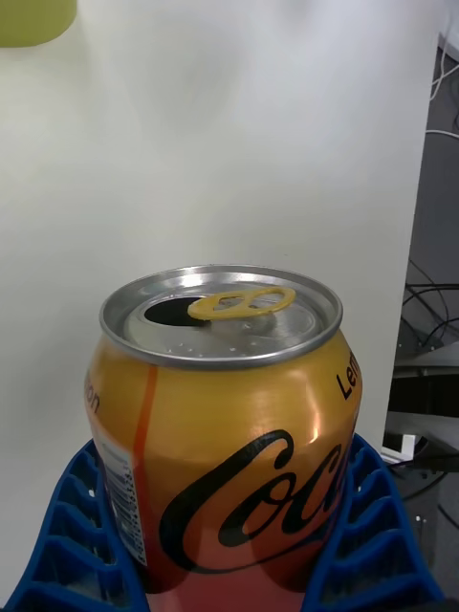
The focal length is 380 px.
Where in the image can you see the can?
(226, 429)

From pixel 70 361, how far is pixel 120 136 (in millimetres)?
235

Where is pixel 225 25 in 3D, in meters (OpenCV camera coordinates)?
(-0.004, -0.364, 0.479)

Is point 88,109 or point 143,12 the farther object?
point 143,12

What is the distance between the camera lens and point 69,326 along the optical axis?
1.019 feet

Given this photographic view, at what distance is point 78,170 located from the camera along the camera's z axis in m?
0.359

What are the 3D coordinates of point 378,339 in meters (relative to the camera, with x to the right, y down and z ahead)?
(0.155, 0.033, 0.388)

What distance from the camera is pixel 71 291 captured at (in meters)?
0.320

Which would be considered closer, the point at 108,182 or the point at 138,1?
the point at 108,182

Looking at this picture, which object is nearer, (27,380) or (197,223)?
(27,380)

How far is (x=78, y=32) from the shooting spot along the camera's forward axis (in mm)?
414

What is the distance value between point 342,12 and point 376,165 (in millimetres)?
272

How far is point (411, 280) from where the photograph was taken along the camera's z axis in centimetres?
143.6

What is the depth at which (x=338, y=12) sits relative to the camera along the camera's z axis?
54.9cm

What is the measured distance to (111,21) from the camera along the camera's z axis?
43.2cm

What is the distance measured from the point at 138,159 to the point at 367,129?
30.6 cm

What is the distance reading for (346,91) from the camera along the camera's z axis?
50.1 cm

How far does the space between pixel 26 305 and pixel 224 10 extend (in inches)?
18.01
